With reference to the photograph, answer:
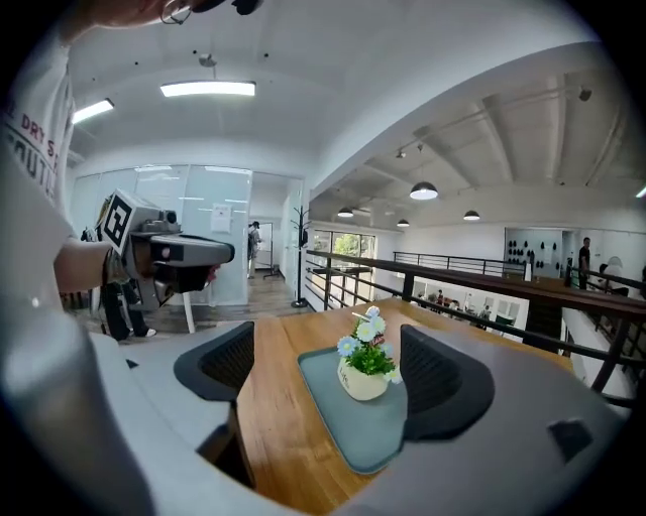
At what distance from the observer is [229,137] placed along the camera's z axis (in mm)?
2099

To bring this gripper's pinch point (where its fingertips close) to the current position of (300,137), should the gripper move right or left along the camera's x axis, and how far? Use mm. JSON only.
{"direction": "left", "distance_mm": 477}

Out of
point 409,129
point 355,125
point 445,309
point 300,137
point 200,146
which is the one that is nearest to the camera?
point 445,309

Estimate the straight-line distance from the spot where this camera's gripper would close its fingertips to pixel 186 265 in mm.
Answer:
164

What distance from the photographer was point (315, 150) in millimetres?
2770

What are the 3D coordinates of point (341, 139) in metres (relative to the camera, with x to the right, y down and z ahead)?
(0.240, -1.609, 1.834)

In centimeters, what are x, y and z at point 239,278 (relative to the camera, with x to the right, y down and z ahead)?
(-147.6, 41.7, 245.6)

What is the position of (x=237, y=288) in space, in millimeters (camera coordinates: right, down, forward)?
(-1521, 598, 2448)

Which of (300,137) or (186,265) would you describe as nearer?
(186,265)

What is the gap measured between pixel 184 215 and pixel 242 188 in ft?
3.576

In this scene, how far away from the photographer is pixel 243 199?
2.373 metres

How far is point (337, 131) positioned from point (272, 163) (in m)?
1.278

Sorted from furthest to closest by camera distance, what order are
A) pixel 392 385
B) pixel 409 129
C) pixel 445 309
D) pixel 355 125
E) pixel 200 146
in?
pixel 200 146 > pixel 355 125 > pixel 409 129 > pixel 445 309 > pixel 392 385

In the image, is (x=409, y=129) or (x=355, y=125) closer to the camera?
(x=409, y=129)

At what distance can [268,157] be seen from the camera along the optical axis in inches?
95.57

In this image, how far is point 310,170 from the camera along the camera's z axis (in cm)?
275.5

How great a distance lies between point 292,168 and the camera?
8.577 ft

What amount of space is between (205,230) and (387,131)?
2.811 m

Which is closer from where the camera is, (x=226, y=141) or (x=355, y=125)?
(x=355, y=125)

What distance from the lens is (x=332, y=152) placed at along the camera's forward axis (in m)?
2.060

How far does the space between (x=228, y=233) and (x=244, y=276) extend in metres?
0.793

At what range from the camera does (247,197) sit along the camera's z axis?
2400mm

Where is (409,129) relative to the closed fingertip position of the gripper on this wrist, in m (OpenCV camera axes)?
(0.736, -1.133, 0.890)

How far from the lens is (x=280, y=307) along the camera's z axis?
257.8cm

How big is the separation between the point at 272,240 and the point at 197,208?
2748 mm

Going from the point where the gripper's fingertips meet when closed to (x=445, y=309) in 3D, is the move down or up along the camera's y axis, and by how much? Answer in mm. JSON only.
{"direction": "down", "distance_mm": 270}

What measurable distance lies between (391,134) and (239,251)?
2.648 meters
